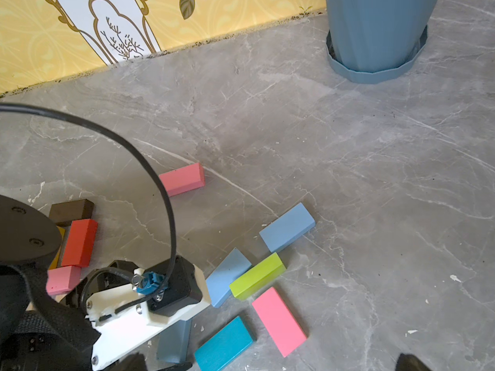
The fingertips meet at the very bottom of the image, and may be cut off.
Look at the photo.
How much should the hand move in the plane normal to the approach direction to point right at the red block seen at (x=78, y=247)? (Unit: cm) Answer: 24.6 cm left, 9.7 cm down.
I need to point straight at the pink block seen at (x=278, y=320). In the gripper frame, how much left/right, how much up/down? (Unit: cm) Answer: 1.3 cm right, 12.0 cm down.
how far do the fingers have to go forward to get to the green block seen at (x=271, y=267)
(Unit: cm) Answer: 16.3 cm.
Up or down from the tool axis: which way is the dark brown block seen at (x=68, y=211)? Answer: Down.
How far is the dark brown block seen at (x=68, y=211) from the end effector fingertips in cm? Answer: 39.7 cm.
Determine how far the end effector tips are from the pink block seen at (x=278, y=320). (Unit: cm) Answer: 18.2 cm.
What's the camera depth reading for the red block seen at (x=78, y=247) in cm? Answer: 34.4 cm.
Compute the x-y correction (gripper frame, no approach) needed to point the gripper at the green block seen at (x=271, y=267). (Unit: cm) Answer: 0.5 cm right, 7.7 cm down.
